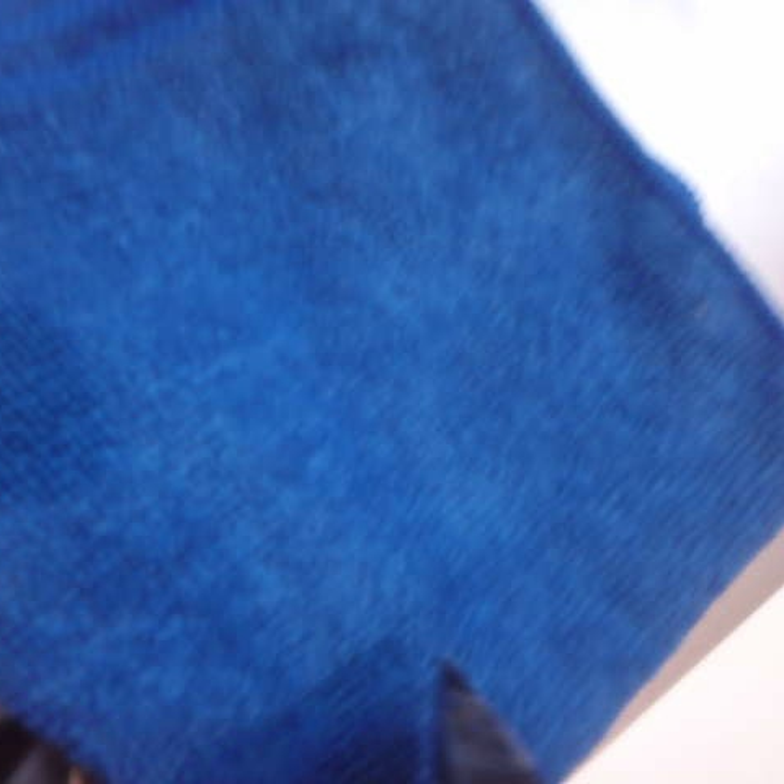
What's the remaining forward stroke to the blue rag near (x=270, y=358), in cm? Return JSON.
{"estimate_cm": 4.0}
